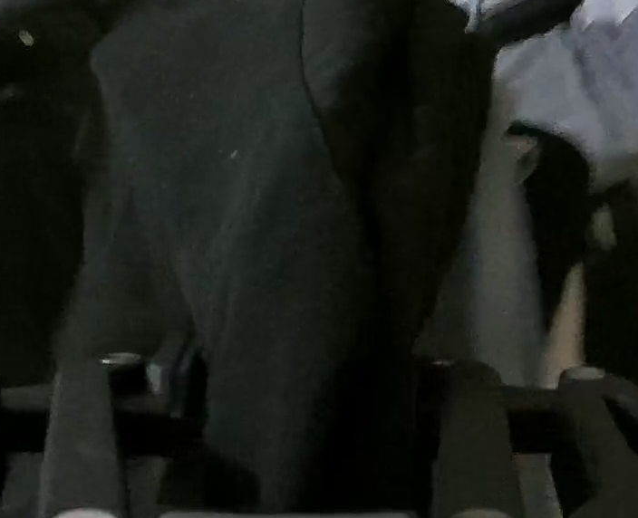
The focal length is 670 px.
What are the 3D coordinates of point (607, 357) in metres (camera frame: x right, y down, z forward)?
(0.135, 0.049, 0.296)

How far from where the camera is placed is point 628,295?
318 mm

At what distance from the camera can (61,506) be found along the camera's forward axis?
0.061 metres

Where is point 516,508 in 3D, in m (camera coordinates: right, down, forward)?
(0.020, 0.026, 0.064)

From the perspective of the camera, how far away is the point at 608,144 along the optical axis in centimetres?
41.4

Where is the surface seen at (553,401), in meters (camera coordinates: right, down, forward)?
(0.031, 0.020, 0.085)

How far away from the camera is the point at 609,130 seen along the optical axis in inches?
16.65

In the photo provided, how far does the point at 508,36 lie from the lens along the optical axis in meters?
0.582

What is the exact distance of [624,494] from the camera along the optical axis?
6.3 centimetres

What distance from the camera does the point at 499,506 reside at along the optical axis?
6.4 centimetres

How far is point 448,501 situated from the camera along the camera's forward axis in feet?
0.215

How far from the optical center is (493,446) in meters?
0.074
